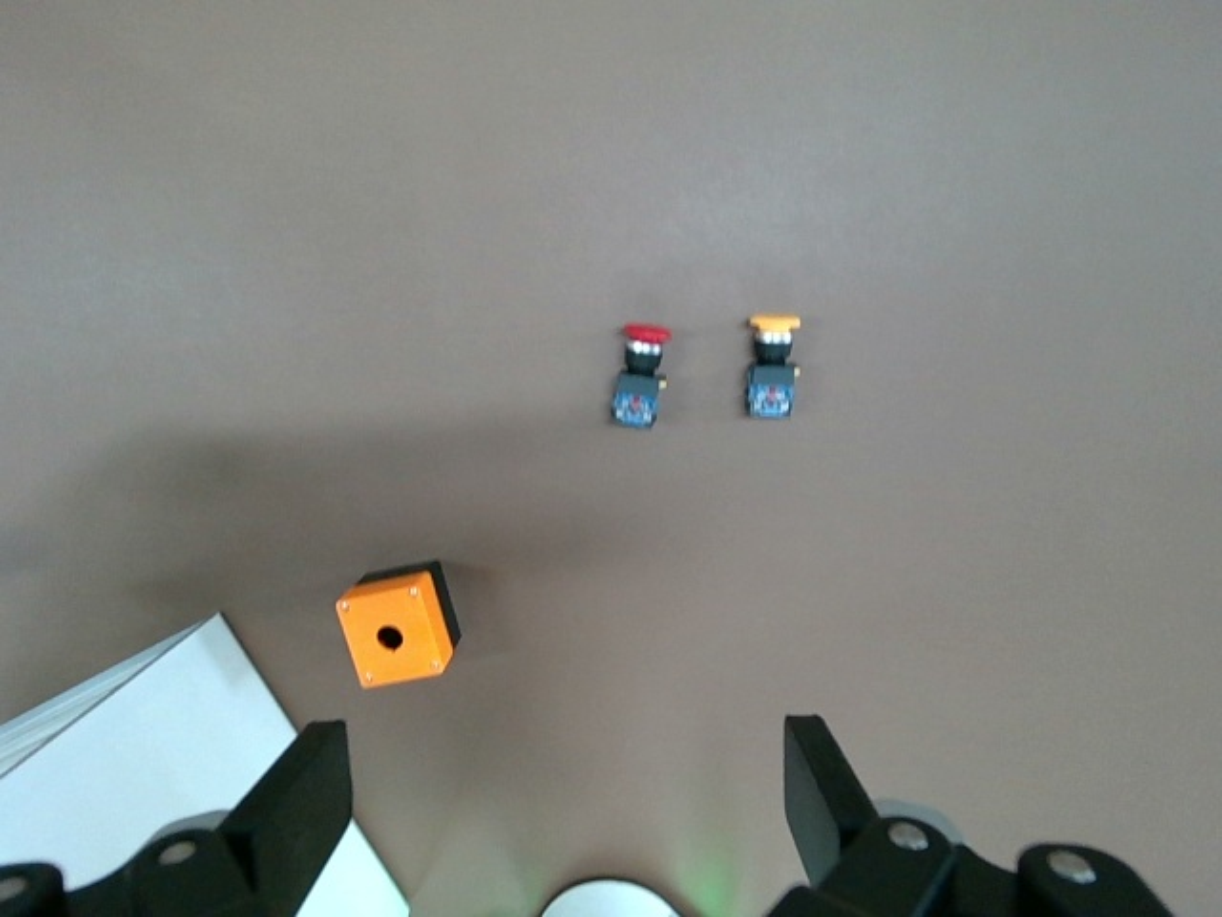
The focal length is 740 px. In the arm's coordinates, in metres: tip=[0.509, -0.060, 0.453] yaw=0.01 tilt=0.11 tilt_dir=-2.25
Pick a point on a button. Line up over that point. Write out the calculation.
Button: at (644, 363)
Where the gripper would land: (634, 427)
Gap right in the image ≈ 0.007 m
Gap up in the image ≈ 0.050 m
Image right, in the arm's axes = (cos(yaw), sin(yaw)) = (cos(0.01), sin(0.01)) = (1.000, 0.010)
Image up, in the arm's axes = (-sin(yaw), cos(yaw)) = (-0.010, 1.000)
Move = gap right × image right + gap up × image up = 0.007 × (1.000, 0.010) + 0.050 × (-0.010, 1.000) = (0.007, 0.050) m
Target = tip + move = (0.509, -0.060) + (0.007, 0.050) = (0.516, -0.010) m
Distance to move = √(0.007² + 0.050²) = 0.050 m
Lined up before moving (within 0.02 m)? 0.050 ≥ 0.02, so no
